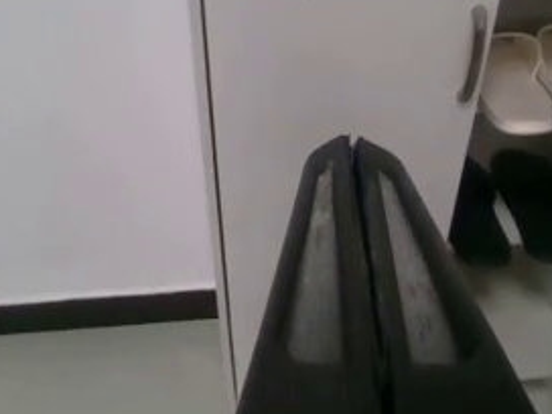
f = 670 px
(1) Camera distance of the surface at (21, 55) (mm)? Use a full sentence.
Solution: The surface at (21, 55) is at a depth of 797mm.
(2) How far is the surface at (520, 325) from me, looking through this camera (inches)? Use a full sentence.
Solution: From the viewpoint of this photo, the surface at (520, 325) is 38.3in away.
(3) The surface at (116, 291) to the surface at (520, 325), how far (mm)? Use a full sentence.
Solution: The surface at (520, 325) lies at a distance from the surface at (116, 291) of about 630mm.
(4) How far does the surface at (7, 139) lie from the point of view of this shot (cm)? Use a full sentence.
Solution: The camera is separated from the surface at (7, 139) by 87.3cm.
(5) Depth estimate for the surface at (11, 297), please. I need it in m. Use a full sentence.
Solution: The z-distance from the camera to the surface at (11, 297) is 1.068m.
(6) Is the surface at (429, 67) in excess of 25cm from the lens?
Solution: Yes
